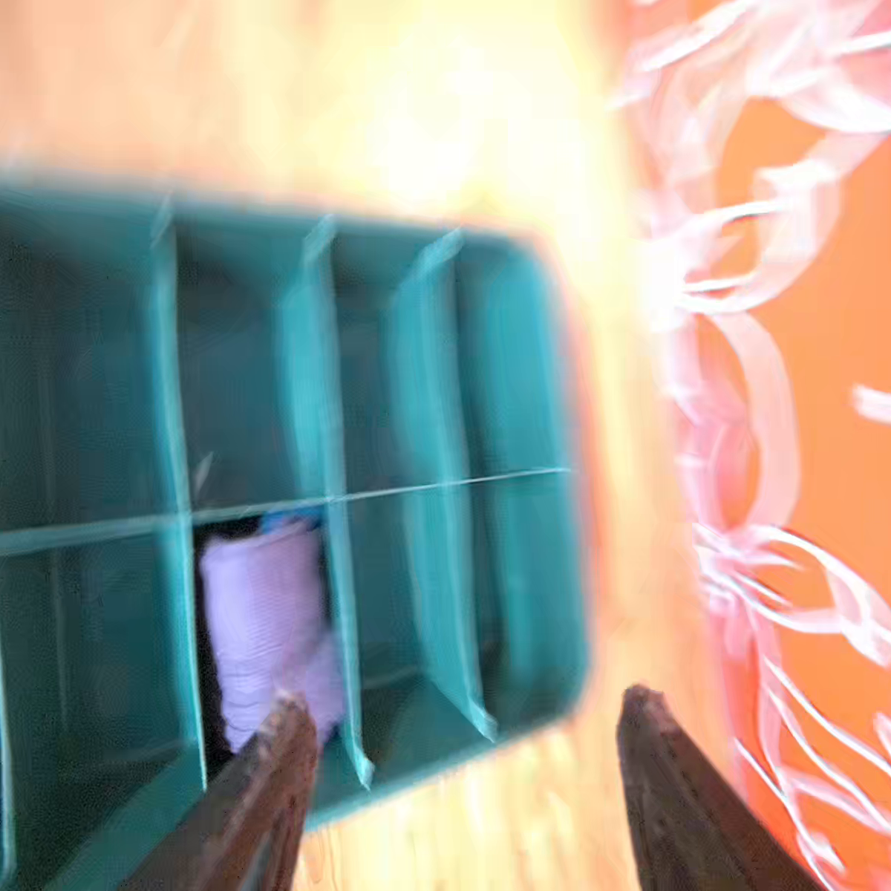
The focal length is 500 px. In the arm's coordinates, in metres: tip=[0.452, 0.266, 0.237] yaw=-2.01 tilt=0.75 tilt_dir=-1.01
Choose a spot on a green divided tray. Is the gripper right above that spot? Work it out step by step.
Green divided tray: at (70, 376)
Spot straight below the gripper: (314, 598)
Gap right in the picture ~ -0.109 m
Gap up in the picture ~ 0.100 m
Picture right, in the arm's axes = (cos(yaw), sin(yaw)) = (cos(-2.01), sin(-2.01)) = (-0.425, -0.905)
Picture up, in the arm's axes = (-sin(yaw), cos(yaw)) = (0.905, -0.425)
Move = gap right * picture right + gap up * picture up = -0.109 * (-0.425, -0.905) + 0.100 * (0.905, -0.425) = (0.137, 0.056) m
Goal = tip + move = (0.452, 0.266) + (0.137, 0.056) = (0.589, 0.322) m
Length of the move = sqrt(0.137**2 + 0.056**2) = 0.148 m
Lined up (within 0.02 m)? 0.148 >= 0.02, so no
